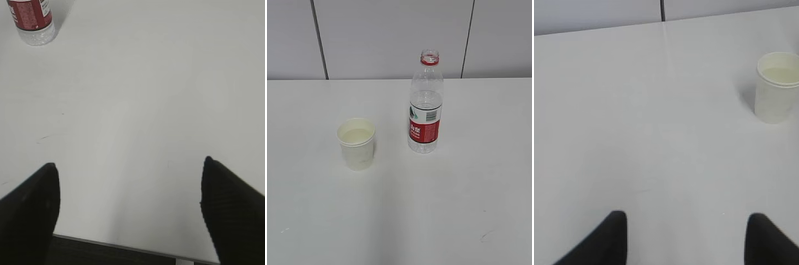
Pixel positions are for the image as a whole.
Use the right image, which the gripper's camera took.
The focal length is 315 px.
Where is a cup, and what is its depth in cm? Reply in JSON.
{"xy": [780, 87], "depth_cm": 40.5}
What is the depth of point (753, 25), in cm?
65.2
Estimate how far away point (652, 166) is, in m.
0.423
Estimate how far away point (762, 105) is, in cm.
45.5
